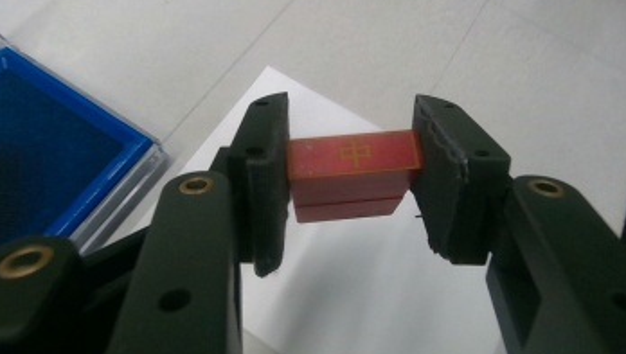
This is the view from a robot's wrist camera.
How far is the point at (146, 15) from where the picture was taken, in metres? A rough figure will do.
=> 0.20
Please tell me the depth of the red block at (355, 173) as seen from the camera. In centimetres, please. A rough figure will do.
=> 9
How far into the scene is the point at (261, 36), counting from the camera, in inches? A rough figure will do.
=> 8
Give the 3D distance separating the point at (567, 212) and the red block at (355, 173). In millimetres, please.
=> 43
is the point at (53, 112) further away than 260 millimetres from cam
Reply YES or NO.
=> NO
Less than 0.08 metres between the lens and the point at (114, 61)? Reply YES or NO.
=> NO
